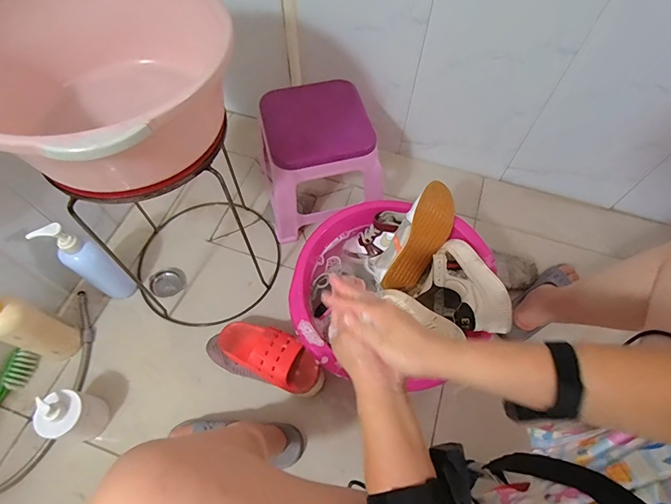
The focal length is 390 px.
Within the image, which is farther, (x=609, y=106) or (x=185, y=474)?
(x=609, y=106)

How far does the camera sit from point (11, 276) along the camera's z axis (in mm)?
789

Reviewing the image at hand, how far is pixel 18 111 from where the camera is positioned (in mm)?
542

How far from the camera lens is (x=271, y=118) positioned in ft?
2.823

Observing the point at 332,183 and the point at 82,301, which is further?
the point at 332,183

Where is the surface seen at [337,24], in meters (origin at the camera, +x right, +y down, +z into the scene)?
(0.005, -0.516, 0.876)

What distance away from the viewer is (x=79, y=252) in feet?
2.599

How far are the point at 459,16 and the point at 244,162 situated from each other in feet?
2.229

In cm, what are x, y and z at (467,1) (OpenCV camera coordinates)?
(25.7, -48.8, 75.2)

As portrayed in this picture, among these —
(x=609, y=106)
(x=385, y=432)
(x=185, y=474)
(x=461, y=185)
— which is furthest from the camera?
(x=461, y=185)

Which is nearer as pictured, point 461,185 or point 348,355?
point 348,355

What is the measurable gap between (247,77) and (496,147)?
2.292 ft

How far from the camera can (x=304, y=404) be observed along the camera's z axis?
81.3 centimetres

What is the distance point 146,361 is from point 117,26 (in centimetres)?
66.0

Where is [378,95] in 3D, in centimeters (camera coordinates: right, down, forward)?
(11.3, -40.7, 100.6)

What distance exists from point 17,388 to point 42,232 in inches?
14.85

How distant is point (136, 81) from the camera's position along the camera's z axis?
631 mm

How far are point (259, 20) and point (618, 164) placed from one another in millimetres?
970

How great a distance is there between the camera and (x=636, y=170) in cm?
100.1

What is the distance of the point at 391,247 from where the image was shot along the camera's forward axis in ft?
2.649

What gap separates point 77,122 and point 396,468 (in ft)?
2.175

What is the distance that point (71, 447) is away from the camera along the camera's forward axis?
2.512 ft

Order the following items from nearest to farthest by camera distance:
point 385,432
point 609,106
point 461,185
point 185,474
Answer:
1. point 185,474
2. point 385,432
3. point 609,106
4. point 461,185
